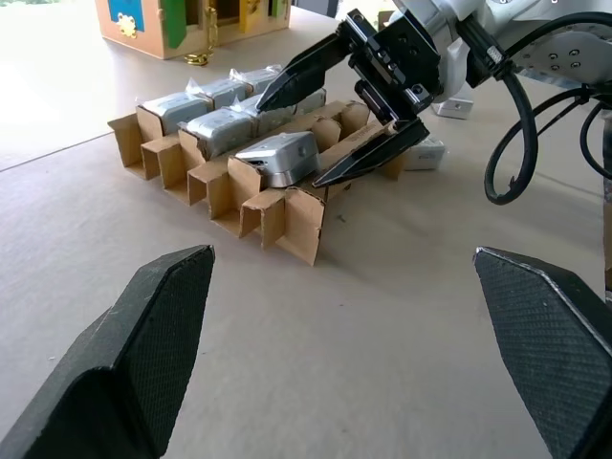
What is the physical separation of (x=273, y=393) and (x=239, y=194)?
0.13 metres

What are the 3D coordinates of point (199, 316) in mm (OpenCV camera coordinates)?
(-26, 20, 91)

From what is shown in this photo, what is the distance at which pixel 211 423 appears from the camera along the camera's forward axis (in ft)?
0.50

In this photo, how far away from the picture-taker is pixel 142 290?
2.81 inches

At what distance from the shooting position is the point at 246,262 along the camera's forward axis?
0.740 ft

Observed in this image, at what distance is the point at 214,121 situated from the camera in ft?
0.83

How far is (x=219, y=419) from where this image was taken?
15.5 cm

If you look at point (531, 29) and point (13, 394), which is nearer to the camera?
point (13, 394)

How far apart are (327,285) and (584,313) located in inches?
6.30

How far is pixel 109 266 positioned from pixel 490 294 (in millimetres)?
190

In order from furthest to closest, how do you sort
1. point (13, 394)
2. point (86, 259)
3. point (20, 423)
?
point (86, 259), point (13, 394), point (20, 423)

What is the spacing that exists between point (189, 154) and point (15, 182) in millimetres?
117

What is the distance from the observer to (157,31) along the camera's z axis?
1.469ft

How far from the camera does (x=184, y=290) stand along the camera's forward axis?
81 mm

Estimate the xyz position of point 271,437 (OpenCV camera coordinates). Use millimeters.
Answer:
(-15, 84, 154)

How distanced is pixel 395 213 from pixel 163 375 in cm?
23.4

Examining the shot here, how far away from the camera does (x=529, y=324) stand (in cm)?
7.8

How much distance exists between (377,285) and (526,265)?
5.79 inches

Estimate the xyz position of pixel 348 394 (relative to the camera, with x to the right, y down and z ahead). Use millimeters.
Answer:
(18, 74, 173)

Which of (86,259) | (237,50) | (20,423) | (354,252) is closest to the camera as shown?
(20,423)

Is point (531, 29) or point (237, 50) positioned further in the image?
point (237, 50)

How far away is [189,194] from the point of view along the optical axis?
0.25m

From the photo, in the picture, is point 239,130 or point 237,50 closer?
point 239,130
